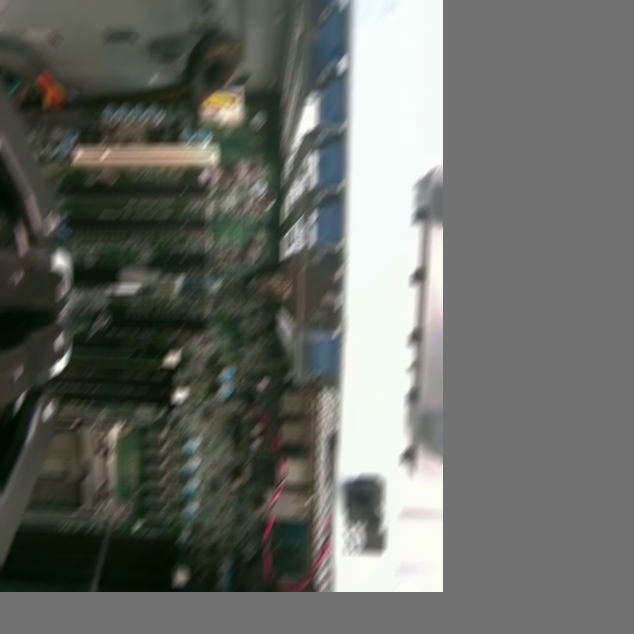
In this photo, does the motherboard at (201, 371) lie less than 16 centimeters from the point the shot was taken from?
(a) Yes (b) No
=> b
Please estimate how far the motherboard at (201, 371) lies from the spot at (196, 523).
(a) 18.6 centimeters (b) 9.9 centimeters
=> b
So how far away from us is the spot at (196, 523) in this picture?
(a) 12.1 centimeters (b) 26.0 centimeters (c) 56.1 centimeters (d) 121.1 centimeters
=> b
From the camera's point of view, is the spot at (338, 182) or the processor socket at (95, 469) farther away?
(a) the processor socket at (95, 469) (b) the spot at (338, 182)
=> a
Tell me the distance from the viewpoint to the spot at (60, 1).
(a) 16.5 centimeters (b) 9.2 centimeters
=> a
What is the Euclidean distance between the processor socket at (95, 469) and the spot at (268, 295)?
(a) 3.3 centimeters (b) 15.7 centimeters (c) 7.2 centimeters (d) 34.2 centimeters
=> b
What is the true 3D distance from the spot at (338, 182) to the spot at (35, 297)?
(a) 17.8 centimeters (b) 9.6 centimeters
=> b
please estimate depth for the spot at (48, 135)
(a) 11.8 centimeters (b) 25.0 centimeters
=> b
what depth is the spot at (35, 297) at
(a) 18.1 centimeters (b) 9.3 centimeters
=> b
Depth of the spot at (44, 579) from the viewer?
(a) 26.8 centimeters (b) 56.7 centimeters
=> a
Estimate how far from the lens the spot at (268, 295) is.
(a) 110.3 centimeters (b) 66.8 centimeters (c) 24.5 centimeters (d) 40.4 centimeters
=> c
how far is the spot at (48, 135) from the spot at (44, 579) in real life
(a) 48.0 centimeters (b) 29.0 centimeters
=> b
